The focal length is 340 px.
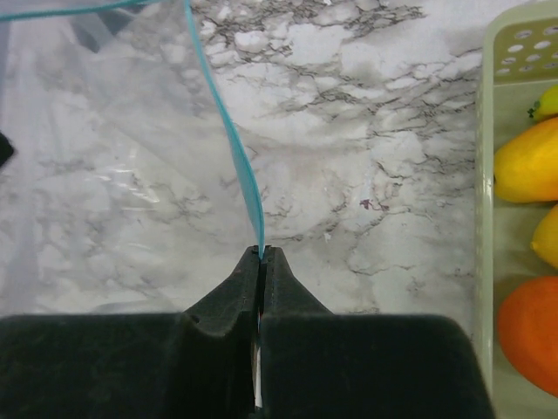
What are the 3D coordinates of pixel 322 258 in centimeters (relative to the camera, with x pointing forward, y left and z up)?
(31.8, -3.8, -4.3)

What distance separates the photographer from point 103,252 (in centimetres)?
41.0

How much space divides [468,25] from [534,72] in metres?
0.069

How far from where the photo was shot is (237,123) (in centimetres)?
35.2

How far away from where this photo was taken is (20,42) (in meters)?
0.473

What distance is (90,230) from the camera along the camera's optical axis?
16.47 inches

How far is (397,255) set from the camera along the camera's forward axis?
29.5 centimetres

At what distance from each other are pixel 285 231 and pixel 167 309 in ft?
0.534

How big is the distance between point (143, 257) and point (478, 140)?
350mm

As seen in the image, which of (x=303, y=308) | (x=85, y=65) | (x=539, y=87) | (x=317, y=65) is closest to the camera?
(x=303, y=308)

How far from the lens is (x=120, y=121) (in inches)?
16.00

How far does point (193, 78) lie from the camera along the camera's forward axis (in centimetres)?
37.2

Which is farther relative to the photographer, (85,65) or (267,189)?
(85,65)

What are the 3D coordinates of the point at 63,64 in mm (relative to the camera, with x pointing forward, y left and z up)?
(443, 287, 194)

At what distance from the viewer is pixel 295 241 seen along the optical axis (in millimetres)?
327

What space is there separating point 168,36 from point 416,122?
289mm

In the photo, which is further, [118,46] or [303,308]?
[118,46]

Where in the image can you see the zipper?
(228, 131)
